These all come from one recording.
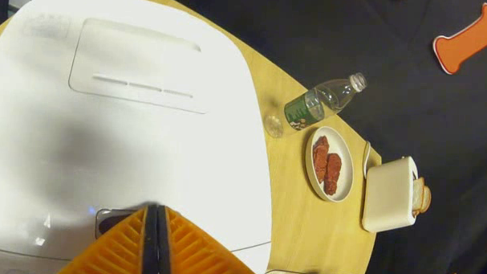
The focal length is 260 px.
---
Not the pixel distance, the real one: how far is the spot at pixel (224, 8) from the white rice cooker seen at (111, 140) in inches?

21.1 inches

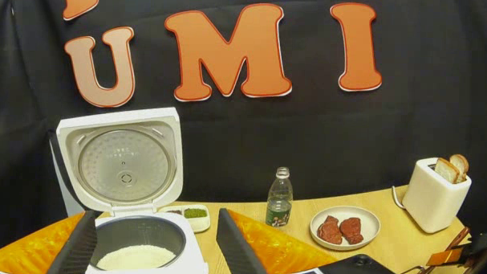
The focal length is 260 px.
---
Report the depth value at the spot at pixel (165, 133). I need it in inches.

17.9 inches

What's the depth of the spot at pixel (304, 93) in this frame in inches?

29.8 inches

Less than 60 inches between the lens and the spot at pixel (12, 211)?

Yes

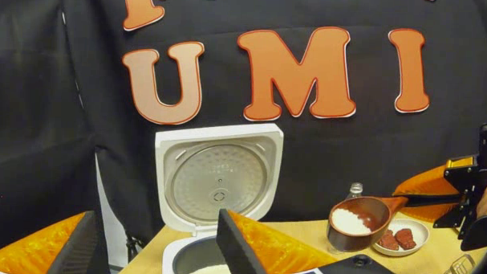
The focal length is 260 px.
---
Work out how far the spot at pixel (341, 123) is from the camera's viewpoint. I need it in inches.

31.0 inches

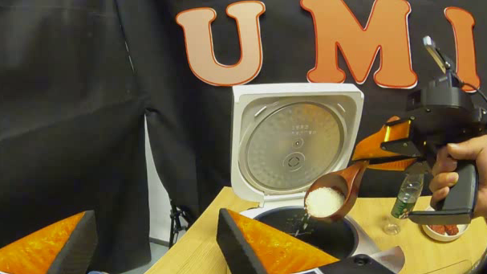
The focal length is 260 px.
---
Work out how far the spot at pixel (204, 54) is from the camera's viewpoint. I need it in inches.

34.8 inches

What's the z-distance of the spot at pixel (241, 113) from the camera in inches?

16.0 inches

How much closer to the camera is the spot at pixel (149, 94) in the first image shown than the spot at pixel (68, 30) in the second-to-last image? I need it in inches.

26.1 inches

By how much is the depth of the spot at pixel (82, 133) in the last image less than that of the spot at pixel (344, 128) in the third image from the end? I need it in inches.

4.2 inches

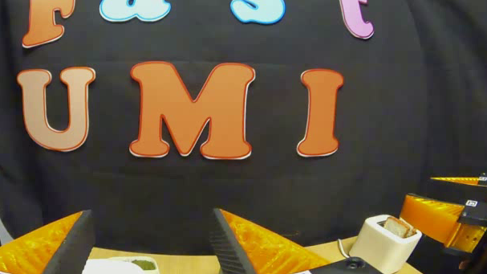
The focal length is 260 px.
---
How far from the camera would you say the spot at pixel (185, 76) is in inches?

27.5 inches

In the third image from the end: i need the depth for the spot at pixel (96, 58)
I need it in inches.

35.8 inches

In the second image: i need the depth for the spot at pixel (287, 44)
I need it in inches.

27.8 inches

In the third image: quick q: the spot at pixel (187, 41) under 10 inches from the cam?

No

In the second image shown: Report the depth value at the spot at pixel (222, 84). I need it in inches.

29.6 inches

